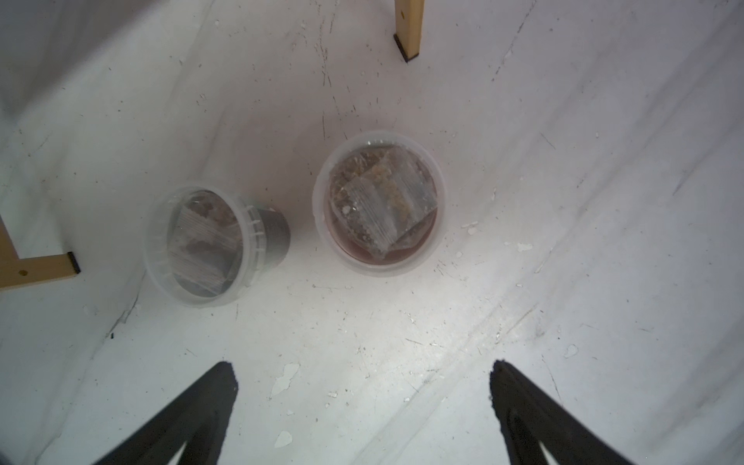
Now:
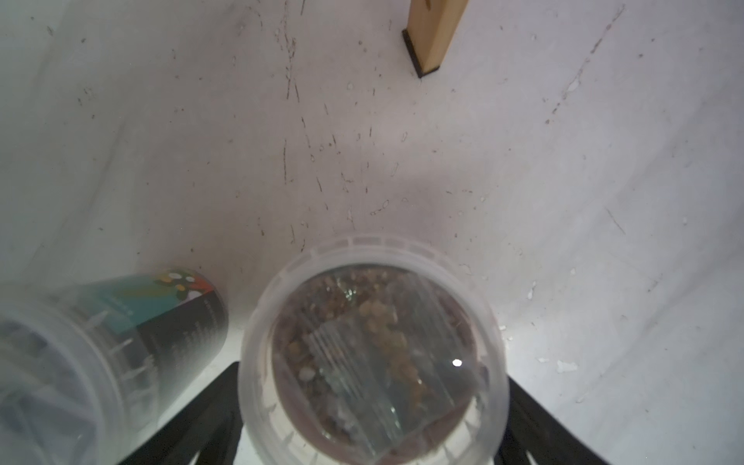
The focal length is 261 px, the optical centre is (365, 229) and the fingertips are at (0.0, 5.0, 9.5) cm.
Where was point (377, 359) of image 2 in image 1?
[382, 195]
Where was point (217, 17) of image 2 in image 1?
[279, 41]
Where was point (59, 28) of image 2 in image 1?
[185, 60]
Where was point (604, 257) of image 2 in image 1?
[542, 166]
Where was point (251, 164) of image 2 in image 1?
[302, 129]
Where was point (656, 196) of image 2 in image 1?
[574, 120]
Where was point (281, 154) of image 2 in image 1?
[321, 121]
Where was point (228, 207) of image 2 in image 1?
[289, 158]
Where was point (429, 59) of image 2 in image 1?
[410, 48]
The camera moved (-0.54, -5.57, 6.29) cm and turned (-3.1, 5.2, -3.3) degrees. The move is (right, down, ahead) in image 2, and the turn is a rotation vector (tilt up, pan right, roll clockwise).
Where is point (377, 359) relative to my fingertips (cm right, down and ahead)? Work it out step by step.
In image 1: (382, 195)
Lens distortion: small
Without the rotation = (382, 195) rotated by (3.1, -5.2, 3.3) degrees = (361, 181)
Shift in y = 181 - 359 = -178 px
Pixels from centre = 181 - 229 = -48 px
Depth = (focal length * move down - pixels from centre * move ahead) / shift = (261 * (-5.57) - (-48) * 6.29) / (-178) = (-1453.77 - (-301.92)) / (-178) = -1151.85 / (-178) = 6.5 cm
Right of the camera ~ 0.3 cm
Down from the camera ~ 3.0 cm
Offset = (right, down, depth) - fingertips = (0.3, 3.0, 6.5) - (0.0, 5.0, 9.5) = (0.3, -2.0, -3.0) cm
Between the fingers? no
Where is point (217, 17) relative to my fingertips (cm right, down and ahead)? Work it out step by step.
In image 1: (279, 41)
Lens distortion: small
Without the rotation = (279, 41) rotated by (3.1, -5.2, 3.3) degrees = (260, 6)
Shift in x = 260 - 217 = 43 px
Pixels from centre = 260 - 365 = -105 px
Depth = (focal length * move right - pixels from centre * move ahead) / shift = (261 * (-0.54) - (-105) * 6.29) / 43 = (-140.94 - (-660.45)) / 43 = 519.51 / 43 = 12.1 cm
Right of the camera ~ -6.9 cm
Down from the camera ~ -9.2 cm
Offset = (right, down, depth) - fingertips = (-6.9, -9.2, 12.1) - (0.0, 5.0, 9.5) = (-6.9, -14.2, 2.6) cm
Between the fingers? no
